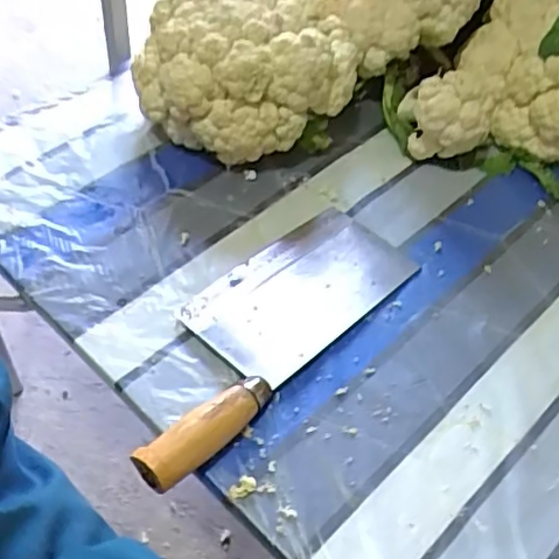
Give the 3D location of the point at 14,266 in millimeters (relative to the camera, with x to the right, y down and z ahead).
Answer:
(-203, -9, 520)

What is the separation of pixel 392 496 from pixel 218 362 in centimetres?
15.0

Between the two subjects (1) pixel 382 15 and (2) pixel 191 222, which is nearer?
(2) pixel 191 222

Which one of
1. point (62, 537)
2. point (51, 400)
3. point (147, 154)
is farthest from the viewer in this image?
point (51, 400)

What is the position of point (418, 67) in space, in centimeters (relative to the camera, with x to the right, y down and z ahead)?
(13.4, -20.4, 69.3)

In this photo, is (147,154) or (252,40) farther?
(147,154)

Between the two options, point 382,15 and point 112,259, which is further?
point 382,15

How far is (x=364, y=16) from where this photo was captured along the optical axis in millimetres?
628

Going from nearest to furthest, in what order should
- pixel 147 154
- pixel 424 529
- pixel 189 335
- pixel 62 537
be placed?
pixel 62 537
pixel 424 529
pixel 189 335
pixel 147 154

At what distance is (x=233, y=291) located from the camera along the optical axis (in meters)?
0.521

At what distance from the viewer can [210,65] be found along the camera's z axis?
0.555 metres

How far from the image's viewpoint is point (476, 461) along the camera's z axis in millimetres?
454

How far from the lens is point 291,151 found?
61.2cm

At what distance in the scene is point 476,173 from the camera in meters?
0.633

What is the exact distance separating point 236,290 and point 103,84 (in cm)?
26.8

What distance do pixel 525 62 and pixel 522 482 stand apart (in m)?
0.363

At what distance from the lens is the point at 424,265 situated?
1.840 feet

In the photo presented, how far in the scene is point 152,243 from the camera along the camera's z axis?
1.812 ft

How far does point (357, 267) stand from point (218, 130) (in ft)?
0.528

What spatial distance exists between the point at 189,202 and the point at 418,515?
31.3 cm

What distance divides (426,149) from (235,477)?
0.349 m

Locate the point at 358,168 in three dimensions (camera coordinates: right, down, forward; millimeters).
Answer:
(70, -97, 626)

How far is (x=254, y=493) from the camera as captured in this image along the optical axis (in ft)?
1.402
